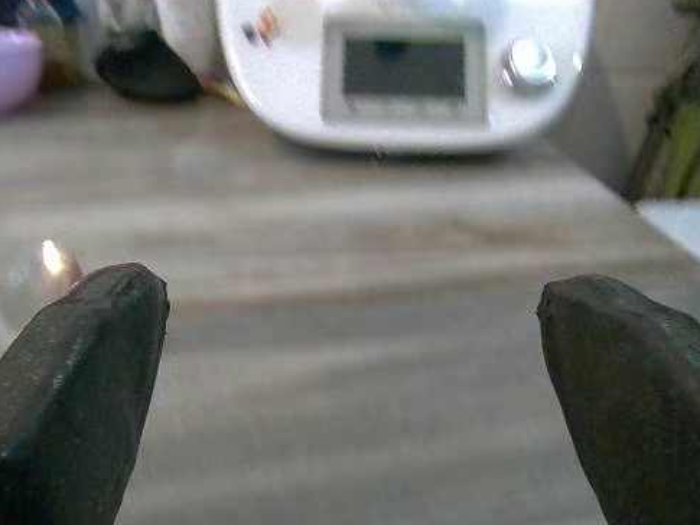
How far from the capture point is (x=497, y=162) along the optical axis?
472mm

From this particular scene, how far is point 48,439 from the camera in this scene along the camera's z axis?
2.33 inches

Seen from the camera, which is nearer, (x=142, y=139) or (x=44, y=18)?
(x=142, y=139)

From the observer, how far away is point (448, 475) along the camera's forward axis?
0.187 meters

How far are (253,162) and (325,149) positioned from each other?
6.3 cm

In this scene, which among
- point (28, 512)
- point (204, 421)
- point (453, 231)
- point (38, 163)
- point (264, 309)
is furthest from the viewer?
point (38, 163)

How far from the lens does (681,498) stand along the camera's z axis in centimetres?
6.7

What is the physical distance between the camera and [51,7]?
60.6cm

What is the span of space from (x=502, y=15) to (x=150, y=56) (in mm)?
347

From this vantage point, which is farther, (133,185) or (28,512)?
(133,185)

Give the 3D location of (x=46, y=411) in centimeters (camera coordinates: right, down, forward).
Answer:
(-3.2, 1.6, 6.0)

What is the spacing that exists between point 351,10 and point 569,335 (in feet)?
1.374

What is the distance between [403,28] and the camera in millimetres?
456

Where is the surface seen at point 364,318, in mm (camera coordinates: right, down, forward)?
(6, 25, 266)

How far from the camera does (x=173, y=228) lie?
34.2cm

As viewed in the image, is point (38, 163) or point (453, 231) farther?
point (38, 163)

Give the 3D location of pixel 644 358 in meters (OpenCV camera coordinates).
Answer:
(0.037, 0.012, 0.075)

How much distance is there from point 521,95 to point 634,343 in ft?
1.324

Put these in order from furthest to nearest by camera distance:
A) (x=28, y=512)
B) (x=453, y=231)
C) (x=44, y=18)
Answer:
(x=44, y=18)
(x=453, y=231)
(x=28, y=512)

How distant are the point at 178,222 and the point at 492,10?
0.959 feet

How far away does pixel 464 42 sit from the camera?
0.454 m

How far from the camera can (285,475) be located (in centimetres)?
18.3

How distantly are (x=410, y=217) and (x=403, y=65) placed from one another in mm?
142
